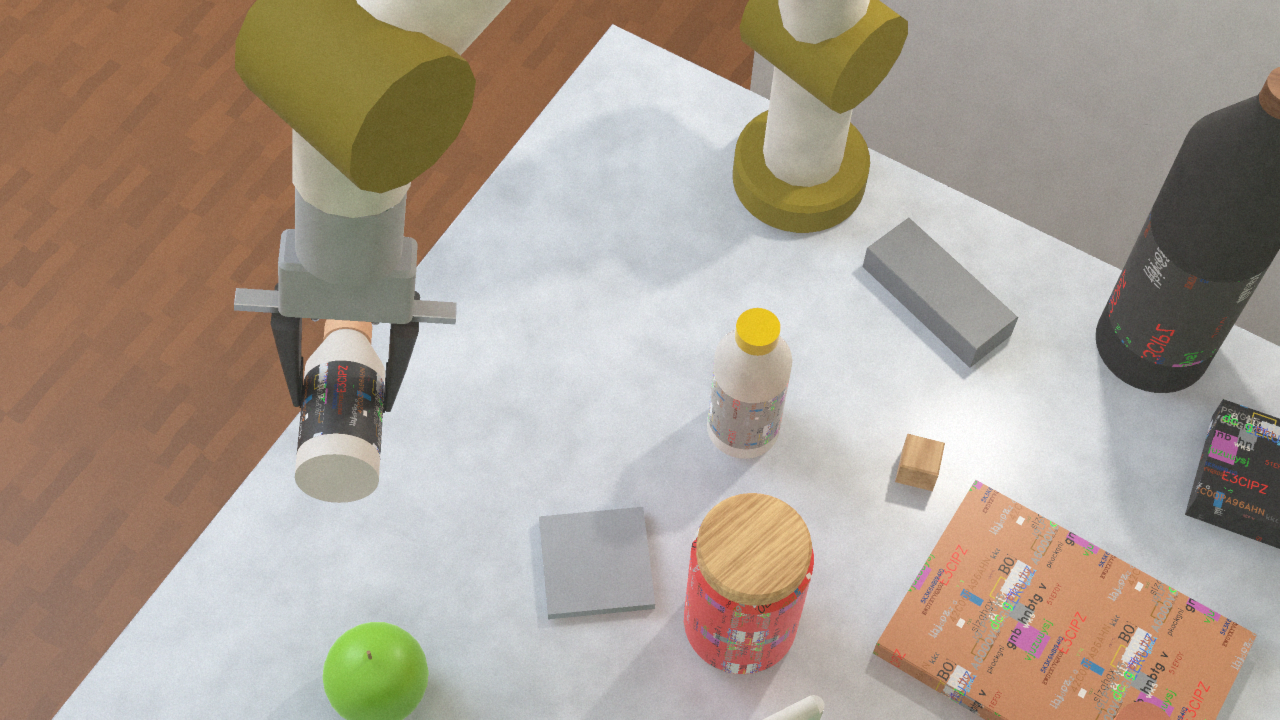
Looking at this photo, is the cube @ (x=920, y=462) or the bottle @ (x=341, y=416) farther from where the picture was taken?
cube
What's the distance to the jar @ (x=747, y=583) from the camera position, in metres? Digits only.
1.09
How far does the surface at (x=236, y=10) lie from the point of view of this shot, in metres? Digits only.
2.30
